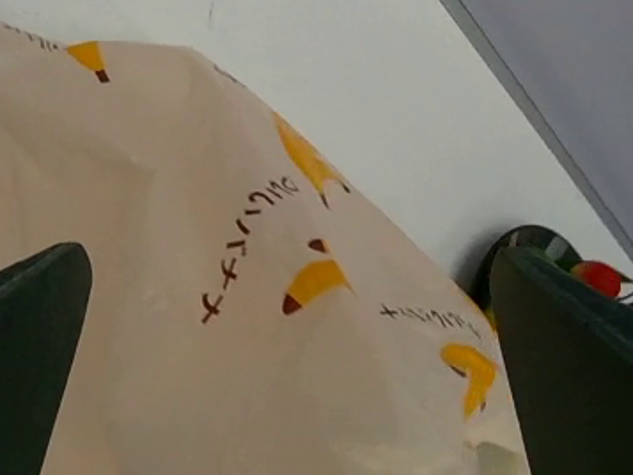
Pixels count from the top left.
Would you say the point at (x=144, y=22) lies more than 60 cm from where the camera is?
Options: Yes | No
No
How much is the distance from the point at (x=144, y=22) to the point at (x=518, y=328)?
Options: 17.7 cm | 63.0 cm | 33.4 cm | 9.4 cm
33.4 cm
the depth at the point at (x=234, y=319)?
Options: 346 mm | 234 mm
234 mm
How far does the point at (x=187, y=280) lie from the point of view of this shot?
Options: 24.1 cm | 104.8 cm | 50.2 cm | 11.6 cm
24.1 cm
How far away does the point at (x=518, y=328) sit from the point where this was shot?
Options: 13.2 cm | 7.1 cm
13.2 cm
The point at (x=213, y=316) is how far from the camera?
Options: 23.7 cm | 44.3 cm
23.7 cm
